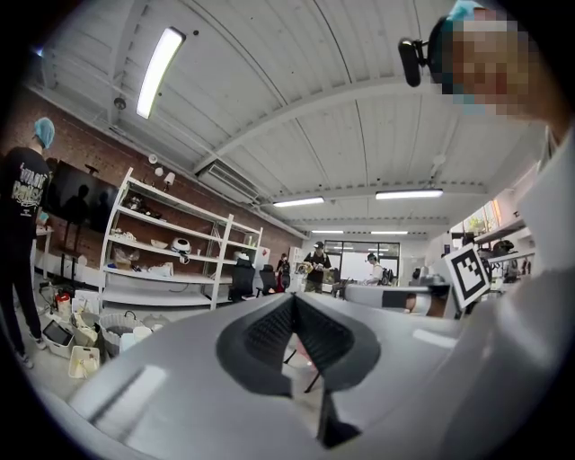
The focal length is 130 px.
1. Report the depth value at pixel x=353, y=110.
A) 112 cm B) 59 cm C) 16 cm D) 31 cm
A
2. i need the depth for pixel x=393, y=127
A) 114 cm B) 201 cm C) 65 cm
A
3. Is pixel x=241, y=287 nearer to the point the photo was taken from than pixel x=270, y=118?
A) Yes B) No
B
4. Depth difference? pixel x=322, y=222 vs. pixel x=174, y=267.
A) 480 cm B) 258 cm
B
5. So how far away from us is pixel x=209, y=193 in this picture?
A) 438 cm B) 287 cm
B
